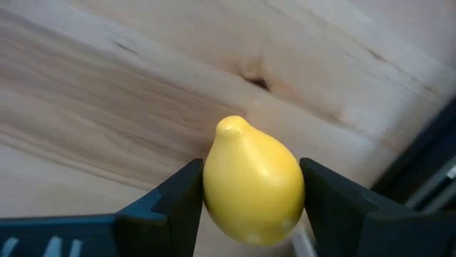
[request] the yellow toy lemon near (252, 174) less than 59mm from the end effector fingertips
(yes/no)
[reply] yes
